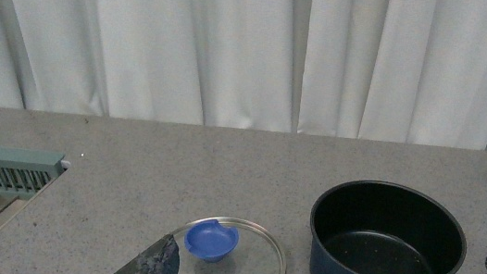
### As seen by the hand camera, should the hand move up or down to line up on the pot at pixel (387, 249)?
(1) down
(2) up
1

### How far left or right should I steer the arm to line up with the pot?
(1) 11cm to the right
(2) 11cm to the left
1

